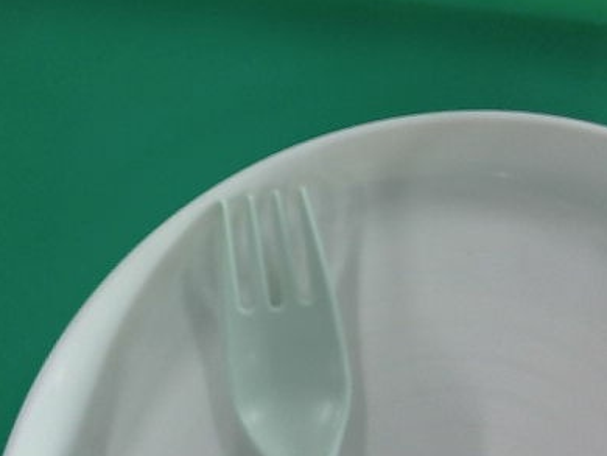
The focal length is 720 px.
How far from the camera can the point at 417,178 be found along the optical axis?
0.150m

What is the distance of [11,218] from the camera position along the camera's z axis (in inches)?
6.03

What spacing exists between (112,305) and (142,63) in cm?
5.2

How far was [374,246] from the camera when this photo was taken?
0.500 feet

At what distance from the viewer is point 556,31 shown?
0.513ft

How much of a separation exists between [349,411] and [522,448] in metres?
0.036

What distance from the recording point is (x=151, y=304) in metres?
0.148

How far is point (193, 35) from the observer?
6.07 inches

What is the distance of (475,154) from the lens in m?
0.147

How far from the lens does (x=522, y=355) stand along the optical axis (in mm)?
154

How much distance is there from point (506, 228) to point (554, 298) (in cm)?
1.8

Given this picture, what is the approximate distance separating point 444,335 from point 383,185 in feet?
0.110

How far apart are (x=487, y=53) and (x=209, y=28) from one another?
0.060 m

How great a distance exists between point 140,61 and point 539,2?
0.280ft

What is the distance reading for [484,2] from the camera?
15.4 cm

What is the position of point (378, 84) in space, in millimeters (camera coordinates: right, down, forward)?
(16, -31, 156)

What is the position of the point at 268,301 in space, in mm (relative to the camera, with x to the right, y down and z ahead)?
(-7, 15, 150)

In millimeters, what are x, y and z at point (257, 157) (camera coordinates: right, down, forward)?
(-10, -15, 155)
